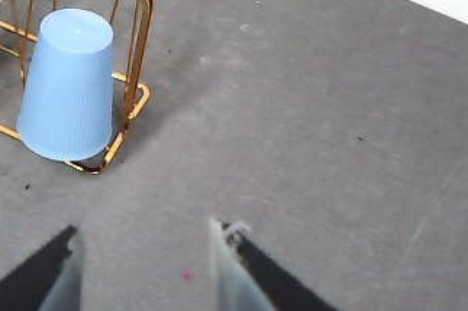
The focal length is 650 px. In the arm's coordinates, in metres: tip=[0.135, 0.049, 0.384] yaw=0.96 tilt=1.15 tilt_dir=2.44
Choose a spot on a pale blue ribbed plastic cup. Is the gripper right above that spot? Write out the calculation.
Pale blue ribbed plastic cup: at (65, 116)
Spot straight below the gripper: below the picture
Gap right in the picture ≈ -0.019 m
Gap up in the picture ≈ 0.292 m
Picture right, in the arm's axes = (cos(yaw), sin(yaw)) = (cos(0.96), sin(0.96)) = (0.574, 0.819)
Picture up, in the arm's axes = (-sin(yaw), cos(yaw)) = (-0.819, 0.574)
Move = gap right * picture right + gap up * picture up = -0.019 * (0.574, 0.819) + 0.292 * (-0.819, 0.574) = (-0.250, 0.152) m
New position = tip + move = (0.135, 0.049) + (-0.250, 0.152) = (-0.115, 0.201) m
Distance to move = sqrt((-0.250)^2 + 0.152^2) = 0.293 m
Lined up (within 0.02 m)? 0.293 >= 0.02, so no
